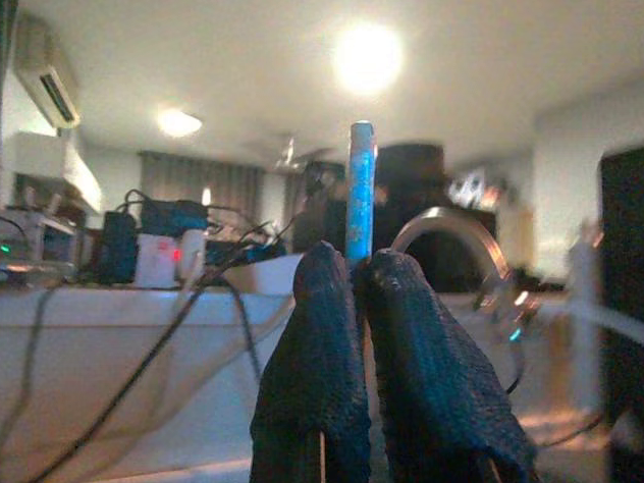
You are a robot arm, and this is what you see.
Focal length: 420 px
Where along the depth axis is the spot at pixel <191, 387>, counting from the camera in inches? Answer in a sentence.
Measured from the camera, the spot at pixel <191, 387> is 18.5 inches away.
Where along the depth axis is the spot at pixel <32, 375>, counting from the camera in inches? Answer in a sentence.
Measured from the camera, the spot at pixel <32, 375> is 15.6 inches away.
Where along the depth axis is the spot at pixel <276, 313>, counting from the camera in inches? Answer in a sentence.
Measured from the camera, the spot at pixel <276, 313> is 18.3 inches away.
Where along the depth axis is the spot at pixel <358, 128>, counting from the camera in inches? Answer in a sentence.
Measured from the camera, the spot at pixel <358, 128> is 4.5 inches away.
Where along the depth axis is the spot at pixel <190, 251>, counting from the camera in inches? Answer in a sentence.
Measured from the camera, the spot at pixel <190, 251> is 18.5 inches away.
Where along the depth axis is the spot at pixel <278, 249>, counting from the camera in inches? Answer in a sentence.
Measured from the camera, the spot at pixel <278, 249> is 19.2 inches away.
Can you tell how far the spot at pixel <255, 286> is from the camera in inches? Answer in a sentence.
From the viewpoint of this photo, the spot at pixel <255, 286> is 18.3 inches away.
